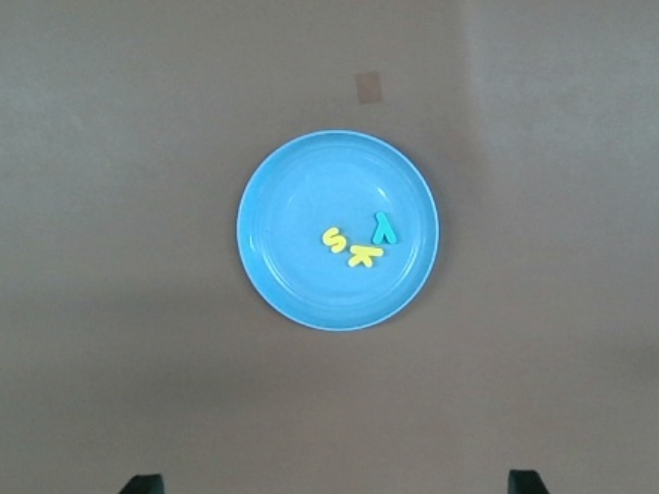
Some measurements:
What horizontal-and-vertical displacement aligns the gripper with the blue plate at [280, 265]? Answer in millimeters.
87 mm to the left, 23 mm up
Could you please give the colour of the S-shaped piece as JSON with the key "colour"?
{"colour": "yellow"}
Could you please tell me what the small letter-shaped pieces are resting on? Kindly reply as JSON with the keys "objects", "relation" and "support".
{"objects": "letter-shaped pieces", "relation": "on", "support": "plate"}
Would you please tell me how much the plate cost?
I'm sorry, but the plate's price can't be told from the photo.
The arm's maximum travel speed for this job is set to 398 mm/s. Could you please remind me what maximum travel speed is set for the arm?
398 mm/s
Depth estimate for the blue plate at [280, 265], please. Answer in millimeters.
roughly 592 mm
